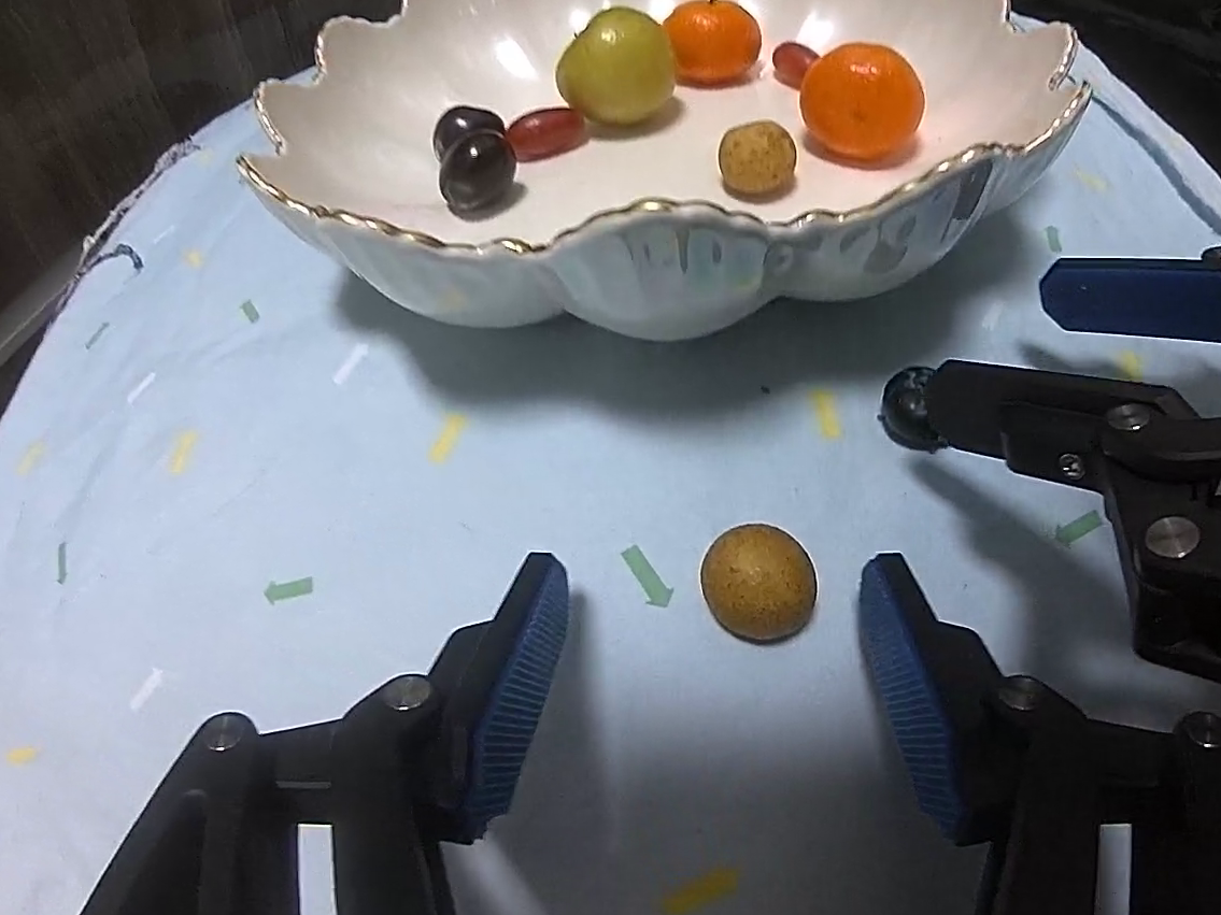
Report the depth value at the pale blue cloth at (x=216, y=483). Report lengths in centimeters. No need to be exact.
15 centimeters.
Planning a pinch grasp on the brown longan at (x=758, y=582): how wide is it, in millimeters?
22 millimeters.
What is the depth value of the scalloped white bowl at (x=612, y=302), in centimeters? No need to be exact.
13 centimeters.
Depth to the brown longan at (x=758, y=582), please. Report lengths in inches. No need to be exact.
5 inches.
